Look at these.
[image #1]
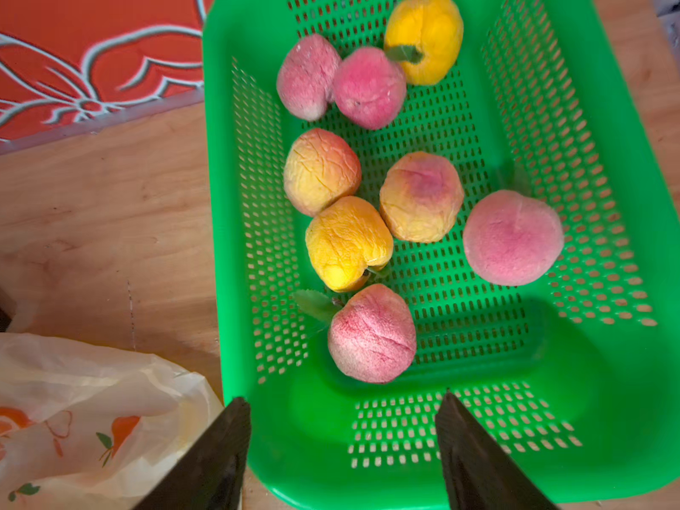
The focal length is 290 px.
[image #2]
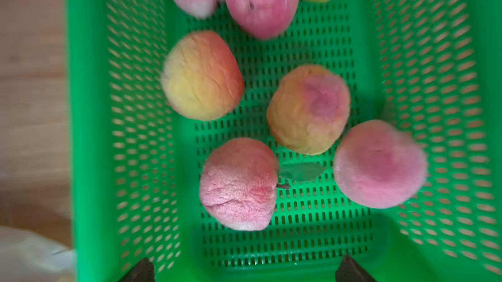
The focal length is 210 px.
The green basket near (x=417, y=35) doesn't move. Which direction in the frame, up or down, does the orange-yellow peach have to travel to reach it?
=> up
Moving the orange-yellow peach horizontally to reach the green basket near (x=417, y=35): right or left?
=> right
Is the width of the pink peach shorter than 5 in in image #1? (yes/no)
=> yes
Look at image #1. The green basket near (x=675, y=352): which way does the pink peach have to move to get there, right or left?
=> right
